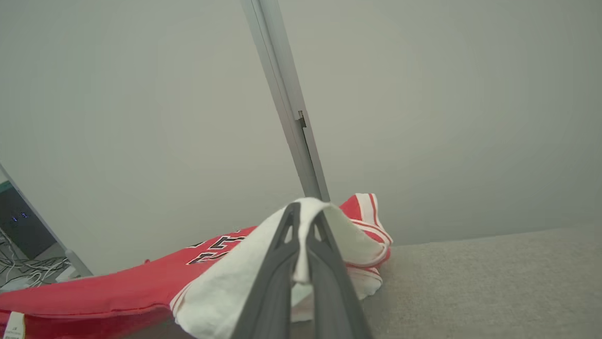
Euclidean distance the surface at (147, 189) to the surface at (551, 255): 82.2 centimetres
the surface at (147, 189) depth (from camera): 70.3 centimetres
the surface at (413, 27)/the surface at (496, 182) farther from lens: the surface at (496, 182)
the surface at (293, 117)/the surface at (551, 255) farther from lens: the surface at (293, 117)
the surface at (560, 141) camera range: 42.7 centimetres
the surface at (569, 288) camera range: 19.0 centimetres
